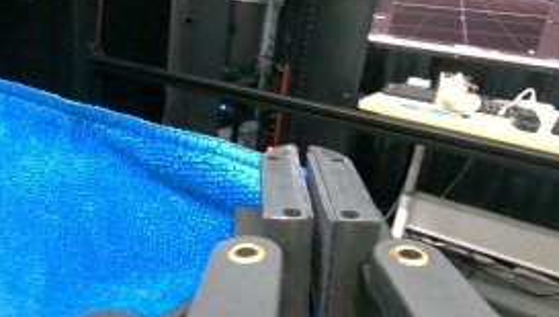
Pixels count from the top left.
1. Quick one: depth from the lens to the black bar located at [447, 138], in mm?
971
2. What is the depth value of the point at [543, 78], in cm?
162.3
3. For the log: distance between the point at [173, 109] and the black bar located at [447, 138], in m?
0.958
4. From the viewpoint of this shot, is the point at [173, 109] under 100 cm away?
no
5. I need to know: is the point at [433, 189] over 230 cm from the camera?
no
